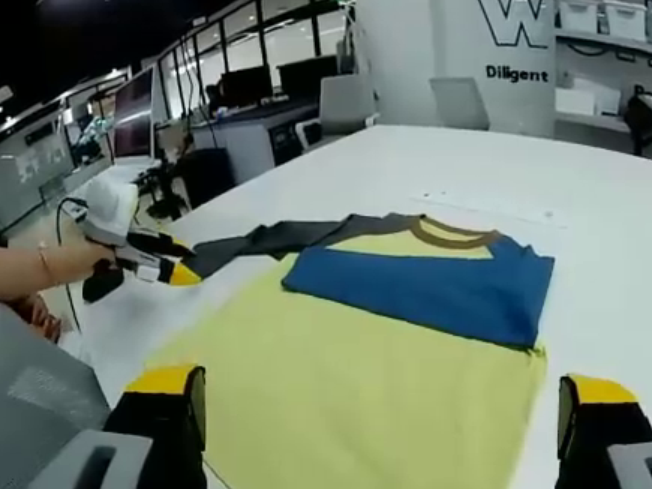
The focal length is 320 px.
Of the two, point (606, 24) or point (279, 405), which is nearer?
point (279, 405)

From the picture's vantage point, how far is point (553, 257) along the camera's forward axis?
1.114ft

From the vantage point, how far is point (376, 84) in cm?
243.5

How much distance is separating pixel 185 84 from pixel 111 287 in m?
6.279

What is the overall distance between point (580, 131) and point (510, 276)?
7.079 ft

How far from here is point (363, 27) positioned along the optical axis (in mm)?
2230

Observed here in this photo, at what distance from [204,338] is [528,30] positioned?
9.111 ft

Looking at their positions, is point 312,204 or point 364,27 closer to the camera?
point 312,204

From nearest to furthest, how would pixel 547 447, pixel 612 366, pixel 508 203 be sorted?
pixel 547 447, pixel 612 366, pixel 508 203

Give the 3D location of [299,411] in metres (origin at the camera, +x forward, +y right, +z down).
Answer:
(0.245, -0.027, 0.143)

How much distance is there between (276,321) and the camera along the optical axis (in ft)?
1.142

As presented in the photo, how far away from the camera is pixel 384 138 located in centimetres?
99.1

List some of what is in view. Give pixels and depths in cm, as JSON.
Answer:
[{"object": "grey sleeve", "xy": [282, 239], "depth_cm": 49.2}, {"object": "blue sleeve", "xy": [424, 284], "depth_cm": 34.8}]

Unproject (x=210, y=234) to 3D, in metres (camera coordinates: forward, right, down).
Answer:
(0.582, -0.223, -0.017)

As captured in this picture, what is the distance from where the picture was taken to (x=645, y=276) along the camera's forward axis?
9.91 inches

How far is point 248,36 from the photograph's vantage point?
386.3 centimetres

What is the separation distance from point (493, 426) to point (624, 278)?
27.6cm

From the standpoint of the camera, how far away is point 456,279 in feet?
1.124
